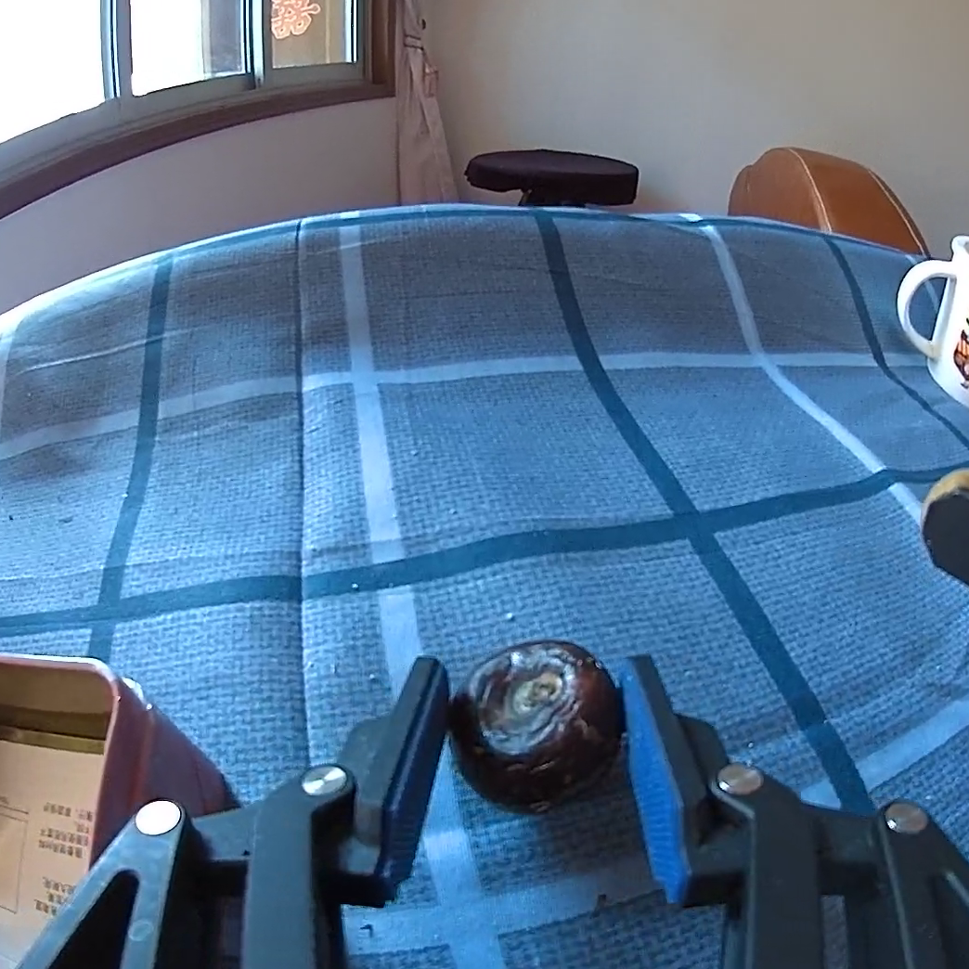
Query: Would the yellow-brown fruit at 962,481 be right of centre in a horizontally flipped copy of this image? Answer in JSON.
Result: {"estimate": "no"}
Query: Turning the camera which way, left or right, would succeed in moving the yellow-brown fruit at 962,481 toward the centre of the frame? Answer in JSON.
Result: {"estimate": "right"}
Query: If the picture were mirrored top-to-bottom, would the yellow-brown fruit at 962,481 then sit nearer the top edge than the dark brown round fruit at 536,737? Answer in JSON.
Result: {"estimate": "no"}
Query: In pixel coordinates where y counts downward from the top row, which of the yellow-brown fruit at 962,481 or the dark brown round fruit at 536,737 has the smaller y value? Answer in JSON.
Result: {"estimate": "the yellow-brown fruit"}
